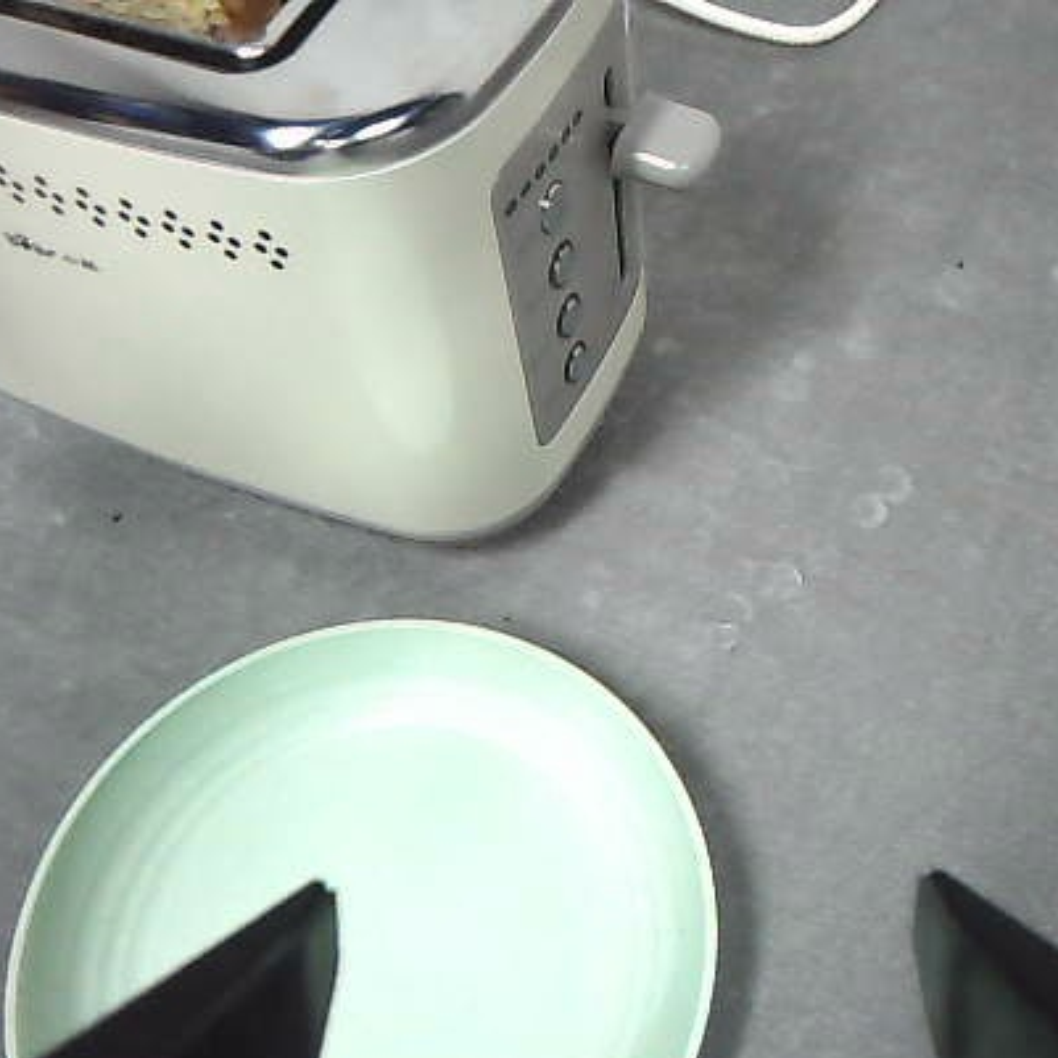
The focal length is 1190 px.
<question>How distant is the grey lever @ (671, 138) from the plate @ (368, 898)?</question>
<answer>245 millimeters</answer>
<question>The grey lever: how wide?</question>
<answer>29 millimeters</answer>
